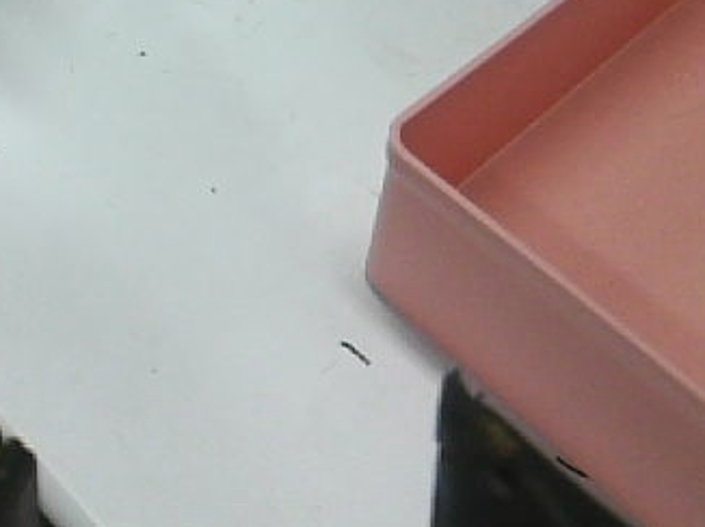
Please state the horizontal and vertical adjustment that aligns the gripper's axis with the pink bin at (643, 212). 0.200 m to the right, 0.111 m down
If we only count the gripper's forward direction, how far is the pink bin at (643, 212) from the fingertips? approximately 0.377 m
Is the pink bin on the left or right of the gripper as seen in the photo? right
